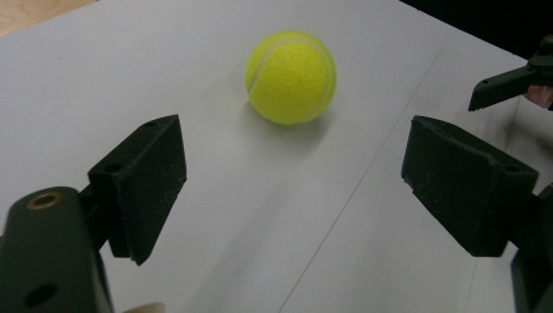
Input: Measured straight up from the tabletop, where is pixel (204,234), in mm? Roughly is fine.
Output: 0
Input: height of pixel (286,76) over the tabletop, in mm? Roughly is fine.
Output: 53
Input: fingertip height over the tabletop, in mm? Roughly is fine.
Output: 88
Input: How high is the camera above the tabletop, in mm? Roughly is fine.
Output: 173
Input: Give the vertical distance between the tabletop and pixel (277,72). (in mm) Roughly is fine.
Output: 54
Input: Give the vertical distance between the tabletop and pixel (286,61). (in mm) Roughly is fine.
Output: 59
